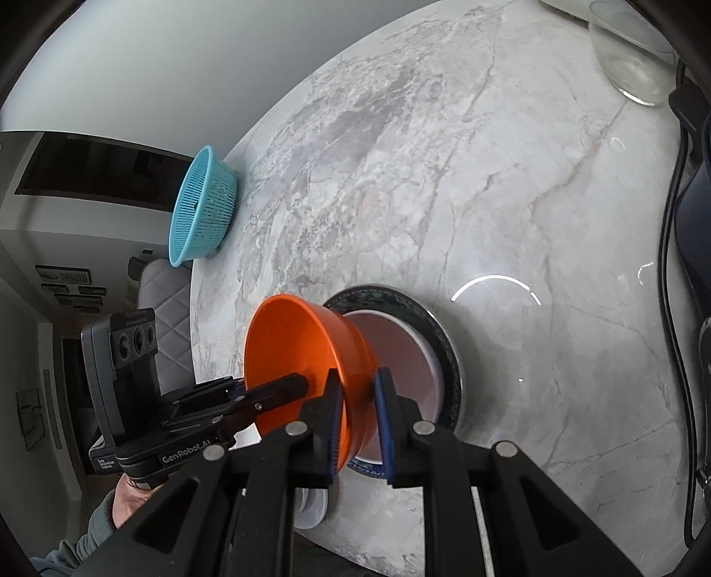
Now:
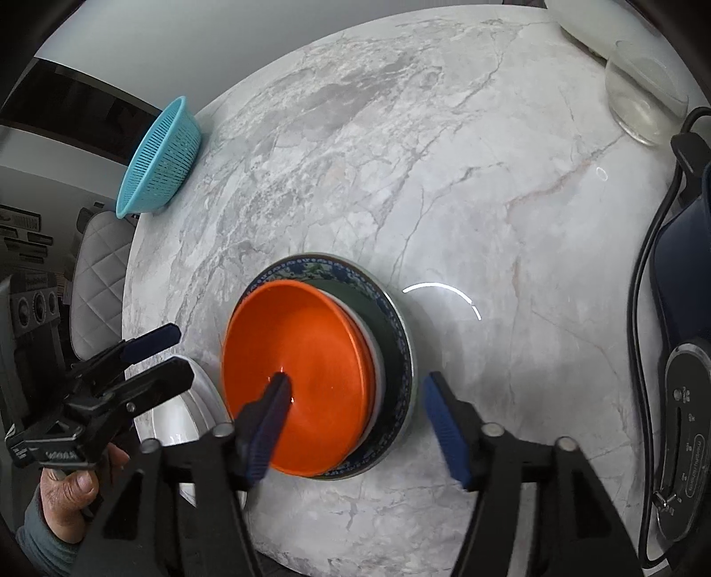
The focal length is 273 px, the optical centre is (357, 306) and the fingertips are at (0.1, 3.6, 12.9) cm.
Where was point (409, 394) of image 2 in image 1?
[459, 397]
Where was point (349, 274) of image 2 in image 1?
[398, 299]
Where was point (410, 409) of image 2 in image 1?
[462, 410]
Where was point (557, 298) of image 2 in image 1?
[588, 287]
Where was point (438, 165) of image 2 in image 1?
[461, 178]
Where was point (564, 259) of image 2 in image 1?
[589, 249]
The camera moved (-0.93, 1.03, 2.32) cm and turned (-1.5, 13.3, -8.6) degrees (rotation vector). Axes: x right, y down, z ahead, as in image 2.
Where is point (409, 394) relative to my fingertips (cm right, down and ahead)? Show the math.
Same point in image 1: (459, 397)
Lens distortion: too large to triangulate
Depth by eye ≈ 13.5 cm
Right of the camera ≈ 2.7 cm
Down from the camera ≈ 4.6 cm
Offset = (right, down, depth) − fingertips = (2.7, 4.6, 13.5) − (0.1, 3.6, 12.9) = (2.6, 1.0, 0.6) cm
Between the fingers? maybe
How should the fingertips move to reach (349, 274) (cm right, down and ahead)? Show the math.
Same point in image 1: (398, 299)
Lens distortion: small
Without the rotation = (398, 299) rotated by (1.5, -13.3, 8.6) degrees = (336, 293)
Parallax in y = 293 − 274 = 19 px
Pixels from centre = 293 − 306 = -13 px
Depth = (focal length × move down − pixels from centre × move ahead) / parallax = (273 × 1.03 − (-13) × 2.32) / 19 = (281.19 − (-30.16)) / 19 = 311.35 / 19 = 16.4 cm
Right of the camera = (x − centre x) × depth / focal length = (349 − 357) × 16.4 / 273 = -0.5 cm
Down from the camera = (y − centre y) × depth / focal length = (274 − 306) × 16.4 / 273 = -1.9 cm
Offset = (right, down, depth) − fingertips = (-0.5, -1.9, 16.4) − (0.1, 3.6, 12.9) = (-0.6, -5.5, 3.5) cm
Between the fingers? no
